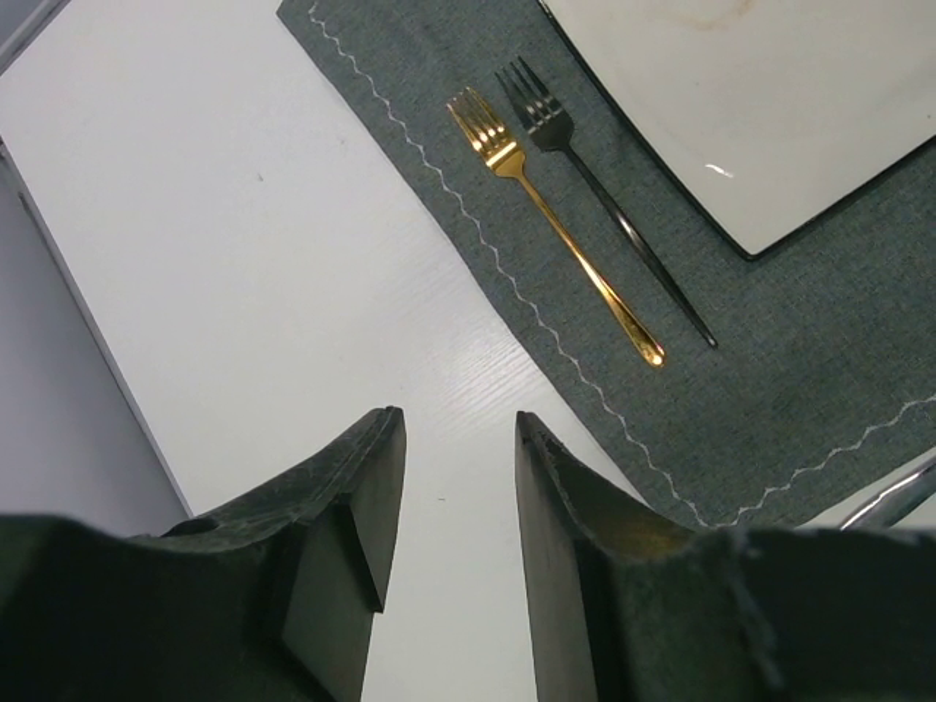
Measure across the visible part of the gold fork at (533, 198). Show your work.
Physical size ≈ 21.5 cm
Endpoints: (459, 95), (655, 366)
Apparent size = √((655 − 459)² + (366 − 95)²) = 334 px
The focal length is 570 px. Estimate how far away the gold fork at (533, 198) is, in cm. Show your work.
Distance = focal length × physical size / apparent size = 570 × 21.5 / 334 = 36.7 cm
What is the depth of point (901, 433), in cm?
31.3
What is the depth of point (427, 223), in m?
0.392
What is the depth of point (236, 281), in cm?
43.7
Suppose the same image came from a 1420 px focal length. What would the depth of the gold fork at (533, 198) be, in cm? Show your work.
Distance = focal length × physical size / apparent size = 1420 × 21.5 / 334 = 91.4 cm
